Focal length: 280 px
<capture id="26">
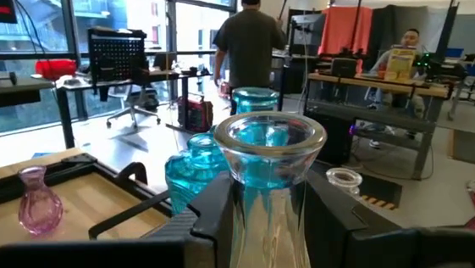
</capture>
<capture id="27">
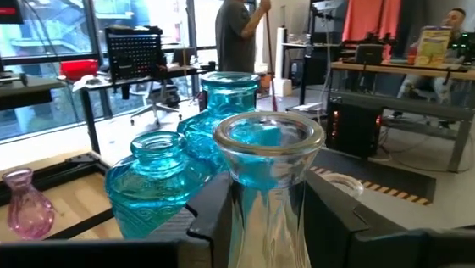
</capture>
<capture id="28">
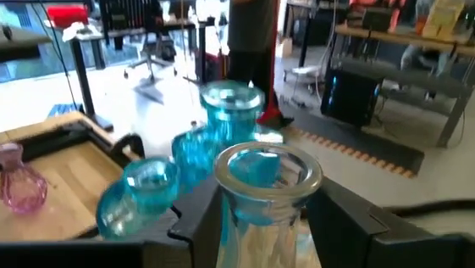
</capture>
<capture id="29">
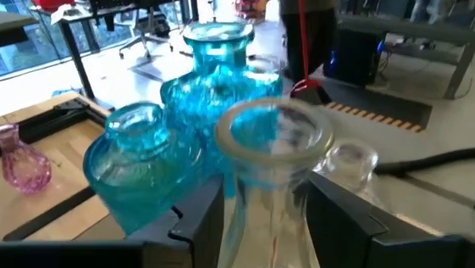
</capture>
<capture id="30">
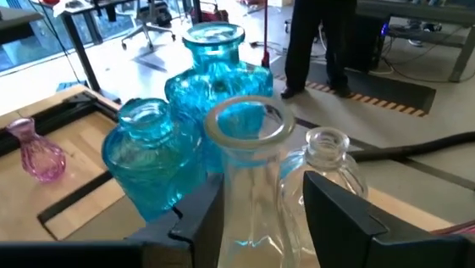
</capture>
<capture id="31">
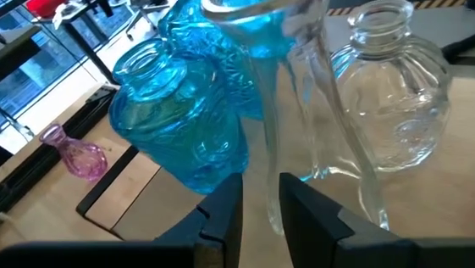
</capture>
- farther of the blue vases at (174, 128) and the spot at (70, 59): the spot at (70, 59)
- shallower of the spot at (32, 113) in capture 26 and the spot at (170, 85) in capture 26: the spot at (32, 113) in capture 26
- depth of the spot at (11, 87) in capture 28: 2.95 m
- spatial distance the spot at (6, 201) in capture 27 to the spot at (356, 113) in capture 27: 2.64 m
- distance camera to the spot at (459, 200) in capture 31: 0.13 m
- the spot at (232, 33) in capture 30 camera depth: 0.19 m
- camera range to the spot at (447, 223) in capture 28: 1.63 m
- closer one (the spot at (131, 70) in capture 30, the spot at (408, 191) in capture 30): the spot at (408, 191) in capture 30
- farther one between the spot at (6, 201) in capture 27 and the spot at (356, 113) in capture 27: the spot at (356, 113) in capture 27
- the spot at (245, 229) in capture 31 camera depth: 0.16 m
